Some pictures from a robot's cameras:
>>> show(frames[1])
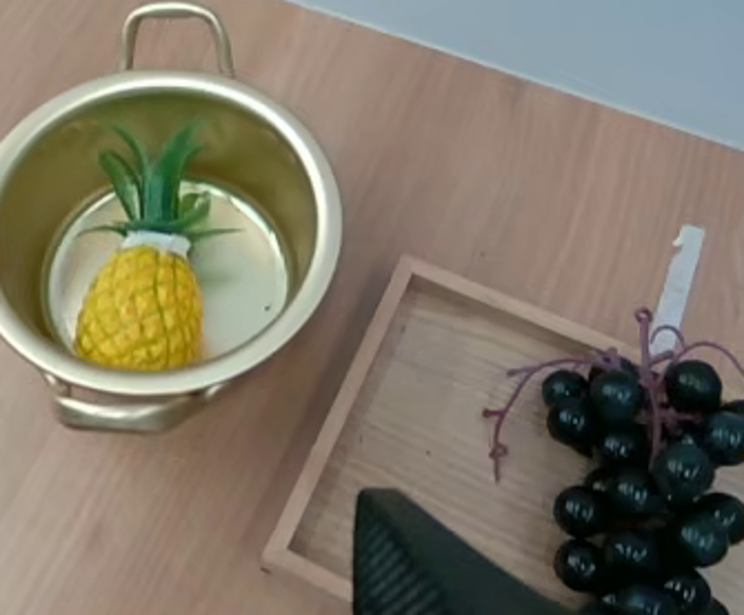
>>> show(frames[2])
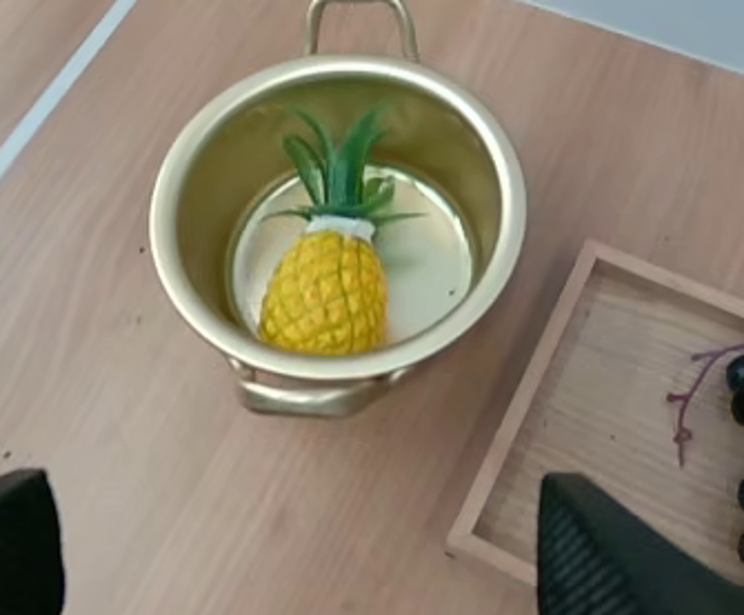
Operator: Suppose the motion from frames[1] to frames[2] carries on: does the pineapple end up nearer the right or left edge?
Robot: Right.
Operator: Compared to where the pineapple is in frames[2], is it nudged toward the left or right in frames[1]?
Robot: Left.
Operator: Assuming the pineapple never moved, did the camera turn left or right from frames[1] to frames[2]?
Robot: Left.
